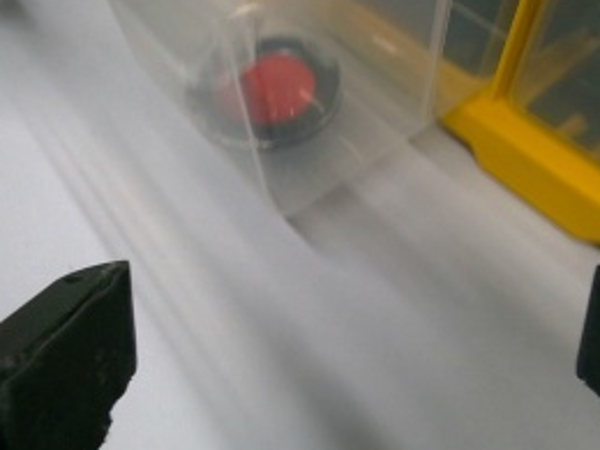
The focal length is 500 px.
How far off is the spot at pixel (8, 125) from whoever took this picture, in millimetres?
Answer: 245 mm
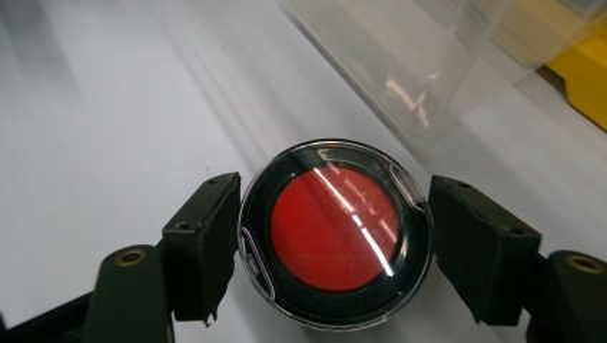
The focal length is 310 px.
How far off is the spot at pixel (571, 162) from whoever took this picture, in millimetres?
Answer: 137 mm
